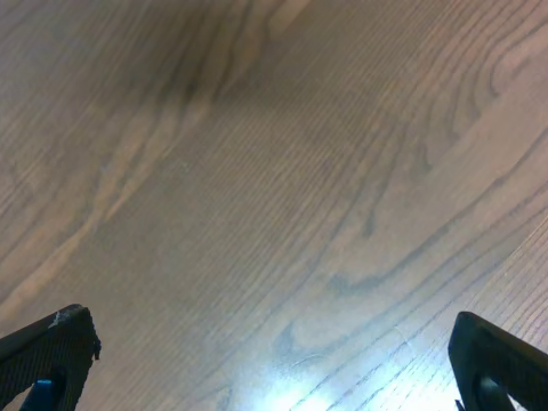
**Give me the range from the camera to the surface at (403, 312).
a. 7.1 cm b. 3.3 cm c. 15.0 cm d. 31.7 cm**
d

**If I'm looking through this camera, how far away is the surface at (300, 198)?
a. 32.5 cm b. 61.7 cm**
a

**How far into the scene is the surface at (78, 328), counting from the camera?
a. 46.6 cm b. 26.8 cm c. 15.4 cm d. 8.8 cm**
d

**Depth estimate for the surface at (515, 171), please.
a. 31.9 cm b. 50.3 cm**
a

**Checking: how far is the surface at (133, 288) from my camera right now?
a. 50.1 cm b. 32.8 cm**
b

